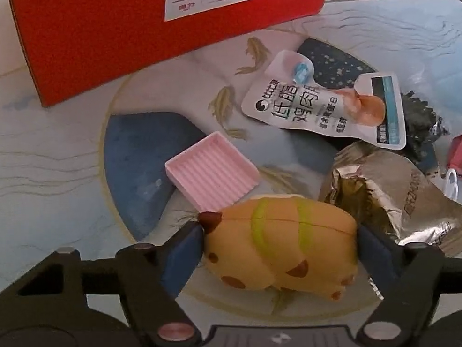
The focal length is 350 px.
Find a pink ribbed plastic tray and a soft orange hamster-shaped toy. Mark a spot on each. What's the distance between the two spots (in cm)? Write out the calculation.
Pink ribbed plastic tray: pixel (211, 169), depth: about 20.5 cm
Soft orange hamster-shaped toy: pixel (283, 256), depth: about 13.5 cm
Offset across the image: about 5.1 cm
Depth offset = 20.5 - 13.5 = 7.0 cm
Distance = sqrt(offset across the image^2 + depth offset^2) = sqrt(5.1^2 + 7.0^2) = 8.7 cm
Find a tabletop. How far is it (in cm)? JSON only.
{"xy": [2, 169], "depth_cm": 17.6}
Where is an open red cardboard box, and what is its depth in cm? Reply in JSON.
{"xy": [170, 4], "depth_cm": 22.1}
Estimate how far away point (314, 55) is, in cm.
30.6
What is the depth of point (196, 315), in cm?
15.9
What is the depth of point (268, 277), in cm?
13.9
